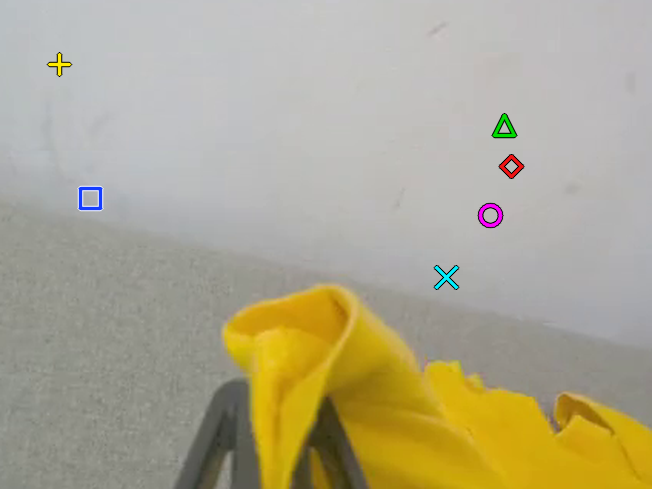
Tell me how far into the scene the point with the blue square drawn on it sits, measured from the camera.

It's about 569 millimeters away.

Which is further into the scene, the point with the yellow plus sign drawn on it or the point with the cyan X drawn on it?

The point with the cyan X drawn on it is farther.

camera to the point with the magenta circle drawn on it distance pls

Roughly 594 millimeters.

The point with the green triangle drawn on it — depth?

546 millimeters, roughly.

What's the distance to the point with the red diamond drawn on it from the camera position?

Depth: 568 millimeters.

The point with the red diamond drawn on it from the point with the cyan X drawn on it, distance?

Roughly 111 millimeters in a straight line.

